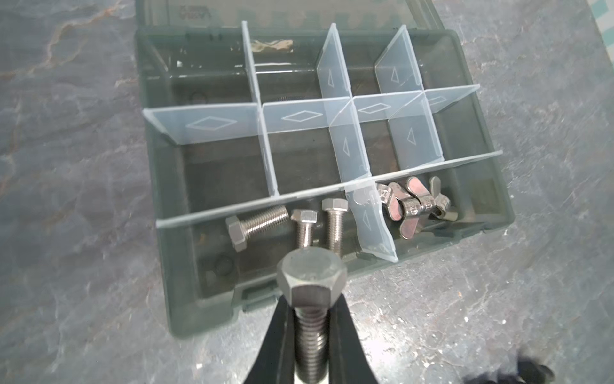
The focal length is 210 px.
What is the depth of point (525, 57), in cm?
33.4
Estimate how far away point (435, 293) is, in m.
0.227
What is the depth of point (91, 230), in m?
0.164
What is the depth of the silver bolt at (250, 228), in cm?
16.3
